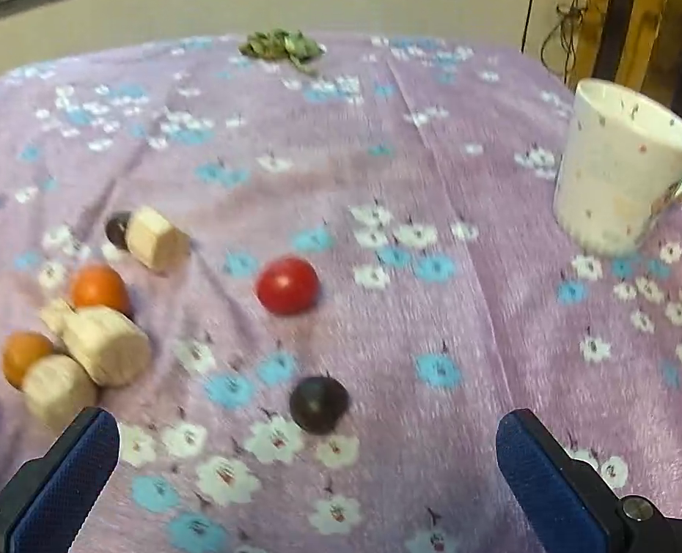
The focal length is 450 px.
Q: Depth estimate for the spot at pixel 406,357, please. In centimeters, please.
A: 22.3
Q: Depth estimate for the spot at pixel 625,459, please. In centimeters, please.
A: 17.9
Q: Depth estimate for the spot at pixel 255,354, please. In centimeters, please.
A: 21.8
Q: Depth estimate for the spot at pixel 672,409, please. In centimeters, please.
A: 19.5
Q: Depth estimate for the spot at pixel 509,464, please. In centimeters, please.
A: 10.0
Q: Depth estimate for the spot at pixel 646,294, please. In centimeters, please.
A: 26.3
